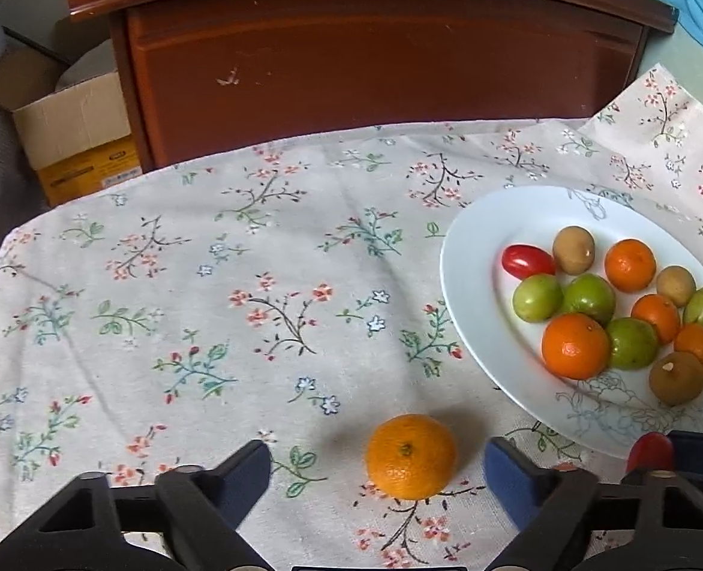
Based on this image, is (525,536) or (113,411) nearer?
(525,536)

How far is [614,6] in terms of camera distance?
0.897ft

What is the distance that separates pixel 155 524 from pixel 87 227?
25.4 cm

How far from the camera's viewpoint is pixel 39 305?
0.741ft

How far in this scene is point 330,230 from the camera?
10.57 inches

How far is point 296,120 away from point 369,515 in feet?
0.873

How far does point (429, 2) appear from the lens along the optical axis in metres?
0.266

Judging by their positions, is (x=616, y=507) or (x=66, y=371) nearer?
(x=616, y=507)

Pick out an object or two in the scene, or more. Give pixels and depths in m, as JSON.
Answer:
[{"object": "flowered cloth", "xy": [200, 309], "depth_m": 0.227}, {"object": "loose orange", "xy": [411, 456], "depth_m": 0.148}, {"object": "cardboard box", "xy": [74, 129], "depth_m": 0.356}, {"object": "brown wooden cabinet", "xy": [380, 63], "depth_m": 0.297}]

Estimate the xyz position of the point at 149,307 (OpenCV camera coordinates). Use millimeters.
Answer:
(-110, 10, 228)

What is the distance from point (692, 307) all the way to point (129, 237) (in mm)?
351

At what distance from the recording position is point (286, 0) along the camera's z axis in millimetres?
243

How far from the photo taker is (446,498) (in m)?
0.161

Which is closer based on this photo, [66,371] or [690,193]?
[66,371]

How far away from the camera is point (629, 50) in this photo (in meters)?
0.325

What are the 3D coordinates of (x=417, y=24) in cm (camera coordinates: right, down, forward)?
(4.3, -18.8, 27.8)

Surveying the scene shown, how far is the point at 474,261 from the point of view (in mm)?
238

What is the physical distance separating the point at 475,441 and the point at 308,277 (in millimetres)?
122
